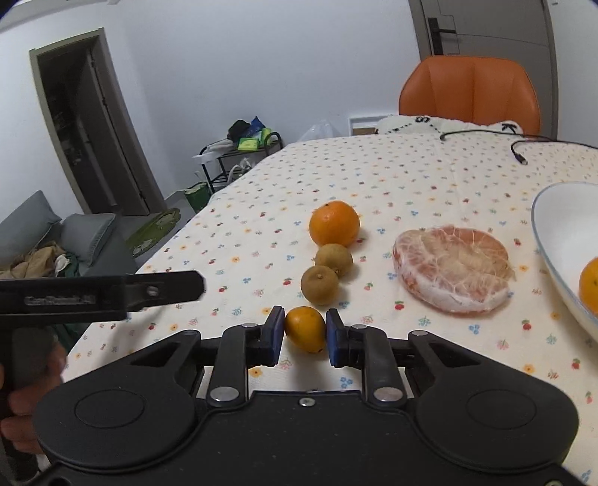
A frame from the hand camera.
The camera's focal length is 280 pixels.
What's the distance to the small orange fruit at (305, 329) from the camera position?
126 mm
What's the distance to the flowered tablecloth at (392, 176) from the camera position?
334 mm
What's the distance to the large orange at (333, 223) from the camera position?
221 mm
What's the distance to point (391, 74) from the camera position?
1368 mm
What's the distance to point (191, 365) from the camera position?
75 mm
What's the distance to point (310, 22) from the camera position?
1304 mm
